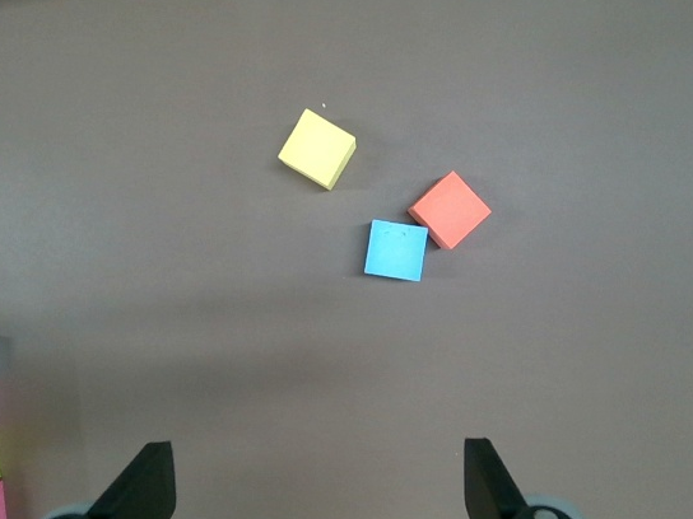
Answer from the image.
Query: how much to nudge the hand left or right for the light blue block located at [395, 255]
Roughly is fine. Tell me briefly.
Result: My estimate is 6 centimetres to the right.
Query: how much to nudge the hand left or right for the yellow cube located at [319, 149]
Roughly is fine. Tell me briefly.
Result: My estimate is 2 centimetres to the left.
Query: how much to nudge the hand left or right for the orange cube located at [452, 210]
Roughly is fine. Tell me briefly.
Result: My estimate is 12 centimetres to the right.
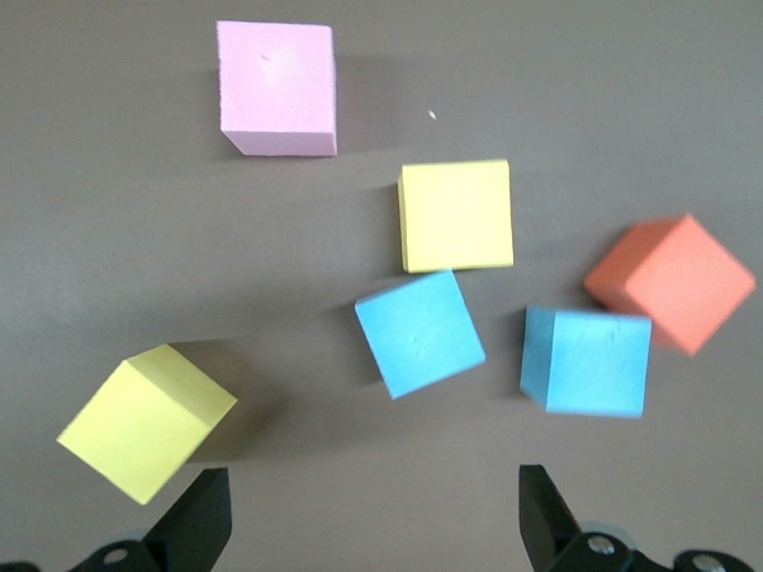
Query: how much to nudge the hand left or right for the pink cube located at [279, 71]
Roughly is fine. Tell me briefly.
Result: My estimate is 6 centimetres to the left.
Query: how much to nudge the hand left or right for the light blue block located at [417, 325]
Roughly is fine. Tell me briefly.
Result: My estimate is 2 centimetres to the right.
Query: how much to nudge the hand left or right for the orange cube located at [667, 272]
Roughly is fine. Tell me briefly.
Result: My estimate is 17 centimetres to the right.
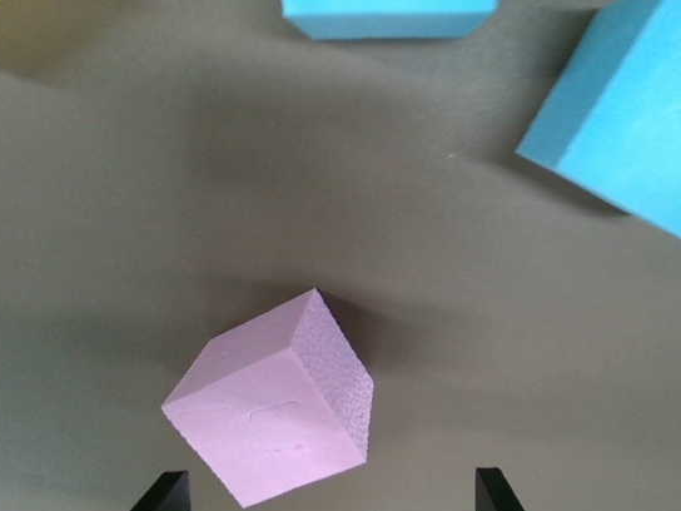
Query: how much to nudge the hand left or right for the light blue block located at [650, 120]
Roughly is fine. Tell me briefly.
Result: My estimate is 9 centimetres to the right.
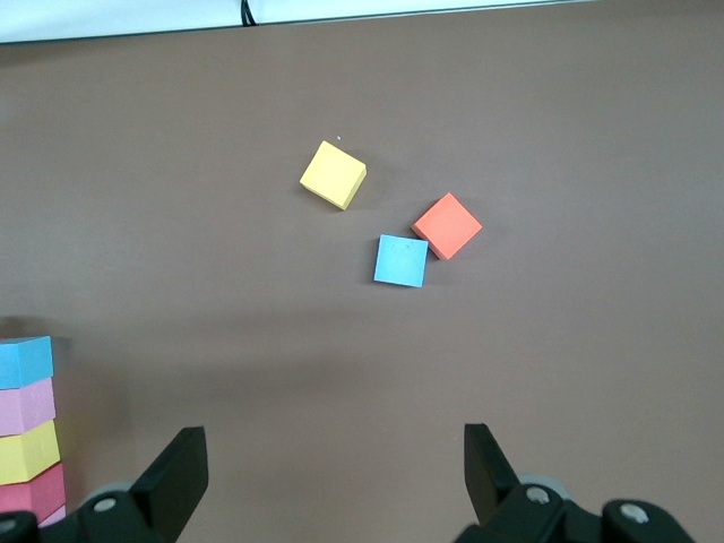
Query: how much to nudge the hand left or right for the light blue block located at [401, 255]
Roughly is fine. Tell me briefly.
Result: My estimate is 6 centimetres to the right.
